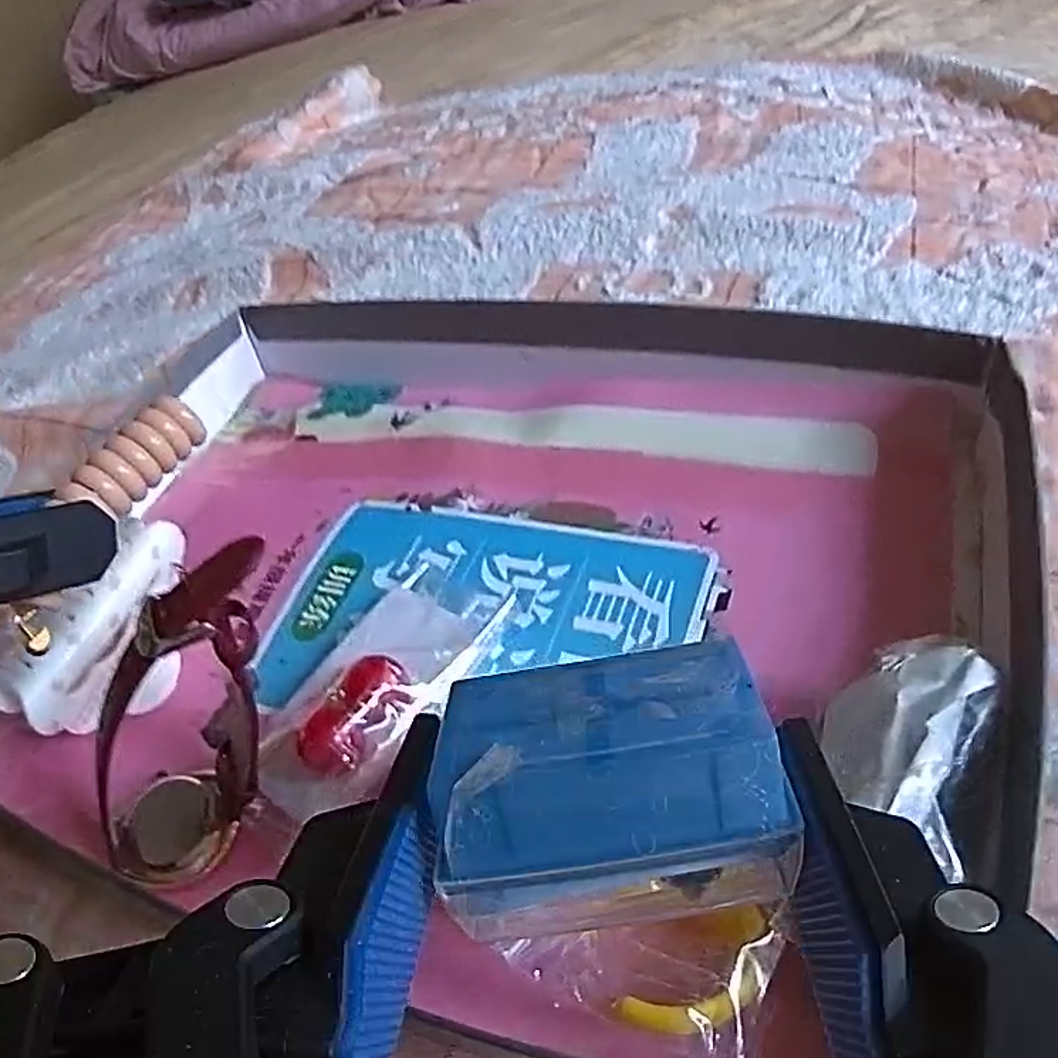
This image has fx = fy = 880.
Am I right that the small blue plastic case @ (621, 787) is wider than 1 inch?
yes

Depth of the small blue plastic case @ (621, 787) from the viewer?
4.0 inches

